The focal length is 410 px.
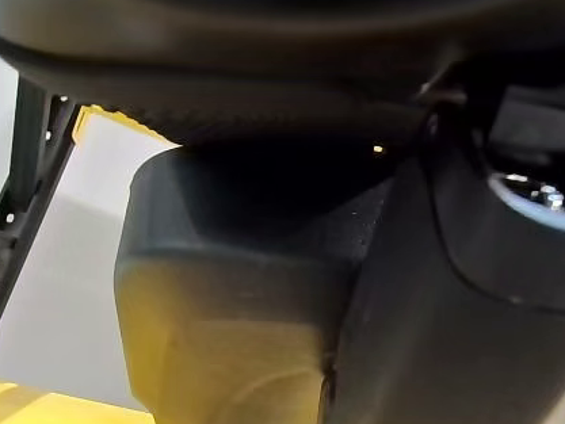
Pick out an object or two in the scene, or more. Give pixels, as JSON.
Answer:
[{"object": "rounded black shell", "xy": [229, 348]}]

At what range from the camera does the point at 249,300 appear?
0.079m

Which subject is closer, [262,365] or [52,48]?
[52,48]

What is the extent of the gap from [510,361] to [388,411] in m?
0.023

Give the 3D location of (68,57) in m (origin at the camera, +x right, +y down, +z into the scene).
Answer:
(-0.028, -0.020, 0.058)

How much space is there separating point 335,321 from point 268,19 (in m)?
0.055

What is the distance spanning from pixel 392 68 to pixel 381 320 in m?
0.040

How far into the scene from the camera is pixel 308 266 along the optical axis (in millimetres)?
76

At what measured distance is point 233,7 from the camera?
0.048 meters

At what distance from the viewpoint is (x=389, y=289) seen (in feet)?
0.219

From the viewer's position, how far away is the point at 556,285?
53 mm

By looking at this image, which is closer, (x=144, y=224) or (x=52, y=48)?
(x=52, y=48)

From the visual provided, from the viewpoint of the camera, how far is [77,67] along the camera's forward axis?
5.9cm

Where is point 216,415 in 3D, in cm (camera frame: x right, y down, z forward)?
(-1.7, 5.3, 10.5)

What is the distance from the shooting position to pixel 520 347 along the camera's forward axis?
5.9 centimetres

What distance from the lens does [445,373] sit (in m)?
0.064

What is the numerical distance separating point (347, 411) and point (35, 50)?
78mm
